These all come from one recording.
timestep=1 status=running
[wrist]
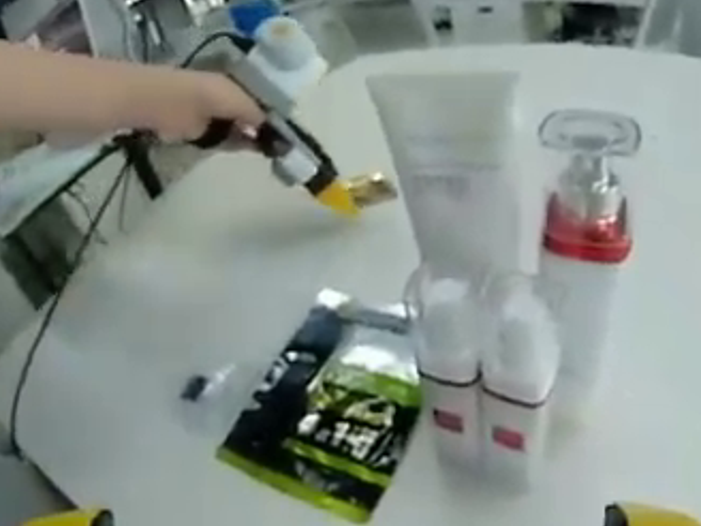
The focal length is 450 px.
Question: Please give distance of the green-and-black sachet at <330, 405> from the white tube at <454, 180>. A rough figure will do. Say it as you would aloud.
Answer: One hundred sixty-nine millimetres.

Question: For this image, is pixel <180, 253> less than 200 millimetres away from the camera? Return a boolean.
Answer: False

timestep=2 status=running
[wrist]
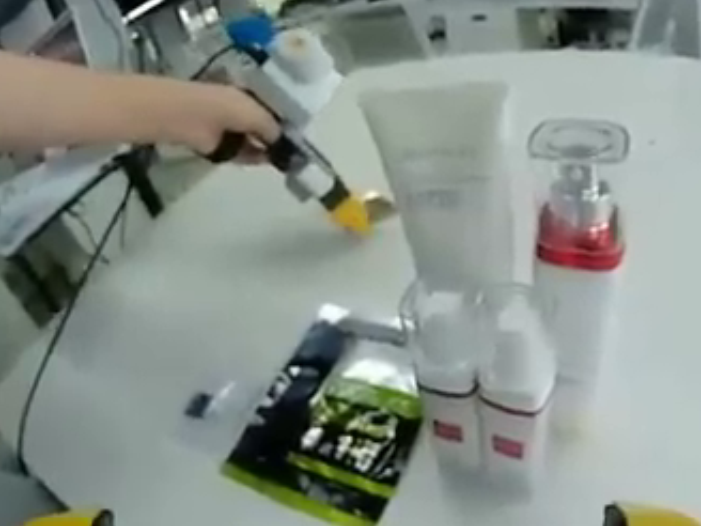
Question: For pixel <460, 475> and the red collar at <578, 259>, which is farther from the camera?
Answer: Pixel <460, 475>.

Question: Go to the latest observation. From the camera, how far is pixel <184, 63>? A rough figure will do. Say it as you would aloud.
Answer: Three thousand one hundred forty millimetres.

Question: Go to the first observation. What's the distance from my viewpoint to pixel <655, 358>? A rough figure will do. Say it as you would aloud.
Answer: Two hundred forty millimetres.

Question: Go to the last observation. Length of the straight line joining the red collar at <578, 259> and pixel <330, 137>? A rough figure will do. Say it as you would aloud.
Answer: Six hundred forty-two millimetres.

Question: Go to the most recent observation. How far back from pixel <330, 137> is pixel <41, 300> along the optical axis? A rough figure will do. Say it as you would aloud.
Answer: Eight hundred forty-two millimetres.

